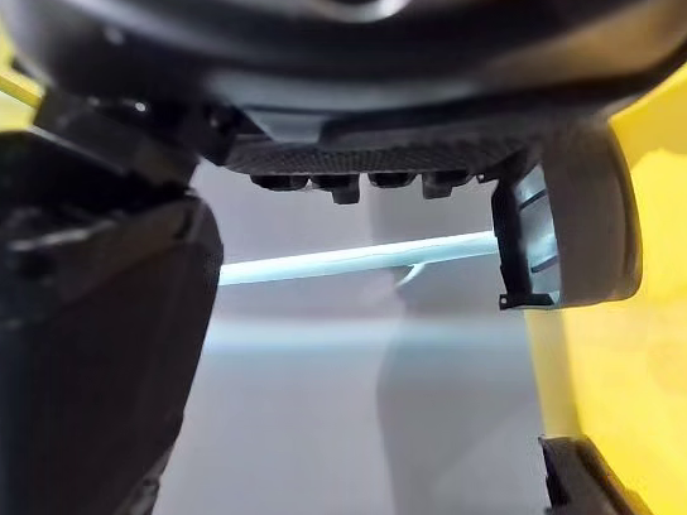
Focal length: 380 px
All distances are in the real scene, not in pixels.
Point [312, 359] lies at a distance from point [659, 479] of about 627 millimeters.
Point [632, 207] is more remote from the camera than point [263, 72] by 132 millimeters.
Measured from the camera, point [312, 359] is 773 millimeters away.
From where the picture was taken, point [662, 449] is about 191 millimeters away.
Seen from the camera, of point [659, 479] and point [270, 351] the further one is point [270, 351].
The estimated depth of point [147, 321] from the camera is 61 millimeters.
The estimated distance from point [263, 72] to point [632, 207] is 195 millimeters.
